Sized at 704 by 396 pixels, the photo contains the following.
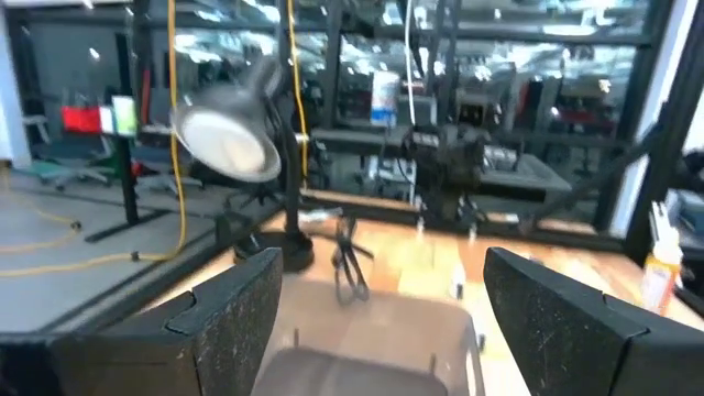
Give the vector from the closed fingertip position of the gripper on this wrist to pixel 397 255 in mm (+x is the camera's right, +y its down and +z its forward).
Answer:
(64, 75, 510)

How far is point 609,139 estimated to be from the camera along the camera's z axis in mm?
3323

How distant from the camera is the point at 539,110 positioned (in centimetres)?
338.2

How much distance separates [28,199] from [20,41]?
6.168 feet

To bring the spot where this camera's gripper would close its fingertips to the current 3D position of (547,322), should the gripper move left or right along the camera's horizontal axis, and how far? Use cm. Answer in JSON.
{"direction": "right", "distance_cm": 3.2}

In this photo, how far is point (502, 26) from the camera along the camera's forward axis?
324.8 cm

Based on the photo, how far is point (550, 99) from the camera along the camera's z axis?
334.2cm

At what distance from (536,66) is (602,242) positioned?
313.4 centimetres

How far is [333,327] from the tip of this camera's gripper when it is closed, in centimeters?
29.0

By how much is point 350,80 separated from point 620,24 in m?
2.407

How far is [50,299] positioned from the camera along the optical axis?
73.93 inches

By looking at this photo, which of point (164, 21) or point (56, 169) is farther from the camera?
point (56, 169)

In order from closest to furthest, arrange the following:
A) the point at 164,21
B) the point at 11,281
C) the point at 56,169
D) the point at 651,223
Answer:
the point at 651,223 < the point at 11,281 < the point at 164,21 < the point at 56,169

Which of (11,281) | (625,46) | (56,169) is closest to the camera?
(11,281)

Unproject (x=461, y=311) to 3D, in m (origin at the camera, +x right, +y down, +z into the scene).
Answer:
(0.102, 0.105, 0.340)

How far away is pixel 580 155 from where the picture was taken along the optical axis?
341.5 cm

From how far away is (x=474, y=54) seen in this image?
3342 millimetres

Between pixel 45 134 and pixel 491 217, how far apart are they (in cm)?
495.6

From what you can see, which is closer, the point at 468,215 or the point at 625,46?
the point at 468,215

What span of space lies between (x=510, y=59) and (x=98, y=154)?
14.342 ft

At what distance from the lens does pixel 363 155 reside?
111.7cm

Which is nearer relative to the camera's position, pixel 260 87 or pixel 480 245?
pixel 260 87

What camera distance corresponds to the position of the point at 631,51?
10.144 feet

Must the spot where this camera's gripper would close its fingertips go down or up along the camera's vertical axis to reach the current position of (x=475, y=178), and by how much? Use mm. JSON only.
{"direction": "up", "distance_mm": 67}

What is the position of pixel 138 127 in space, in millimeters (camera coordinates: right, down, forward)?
(-1411, -486, 2297)

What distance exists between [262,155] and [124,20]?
14.217ft

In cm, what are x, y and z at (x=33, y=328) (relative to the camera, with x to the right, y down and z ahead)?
(-151.9, 59.8, 166.6)
